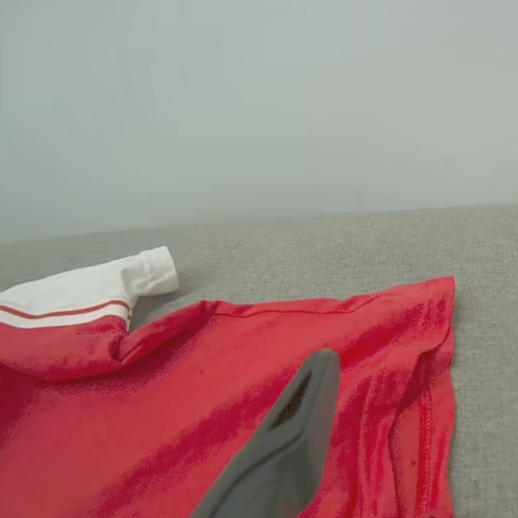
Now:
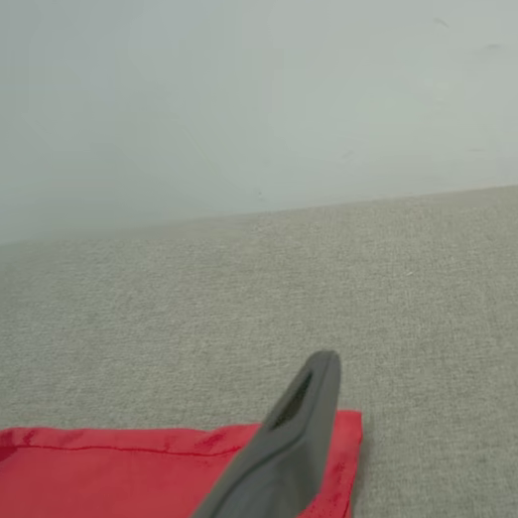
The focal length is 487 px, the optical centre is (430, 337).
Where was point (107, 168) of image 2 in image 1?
[225, 164]
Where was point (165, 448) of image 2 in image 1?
hidden
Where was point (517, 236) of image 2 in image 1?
out of view
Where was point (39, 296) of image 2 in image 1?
[181, 275]
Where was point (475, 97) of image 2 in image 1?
out of view
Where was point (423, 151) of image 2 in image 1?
out of view
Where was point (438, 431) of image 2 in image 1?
out of view
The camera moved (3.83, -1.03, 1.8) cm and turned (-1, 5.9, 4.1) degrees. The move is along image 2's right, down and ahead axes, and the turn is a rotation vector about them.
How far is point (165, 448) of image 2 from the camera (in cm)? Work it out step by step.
Same point in image 1: hidden, so can't triangulate
Estimated depth ≈ 20.7 cm
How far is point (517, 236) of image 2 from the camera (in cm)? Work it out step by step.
Same point in image 1: out of view, so can't triangulate
Estimated depth ≈ 33.1 cm
